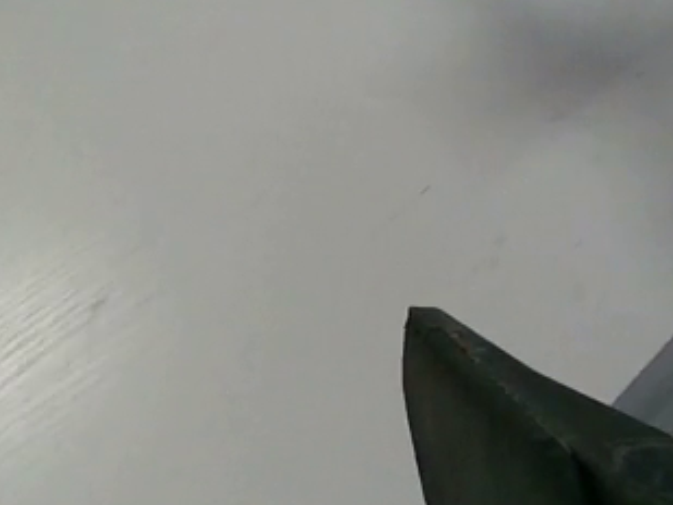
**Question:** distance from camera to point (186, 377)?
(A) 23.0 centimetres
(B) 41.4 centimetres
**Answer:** B

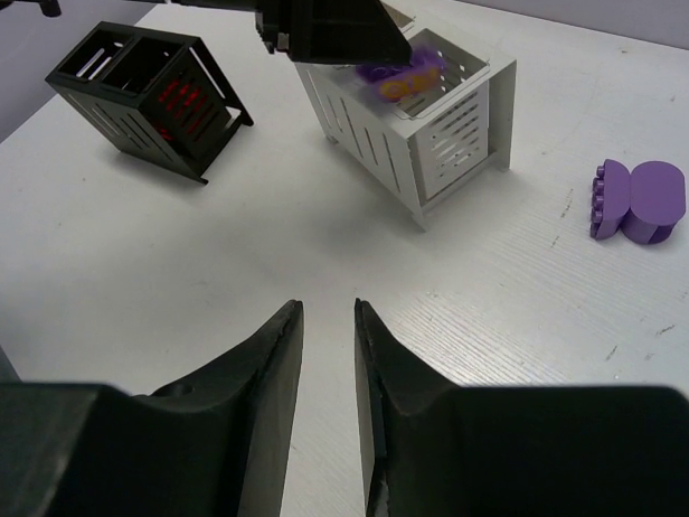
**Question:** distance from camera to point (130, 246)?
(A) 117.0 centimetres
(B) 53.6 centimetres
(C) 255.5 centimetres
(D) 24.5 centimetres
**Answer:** B

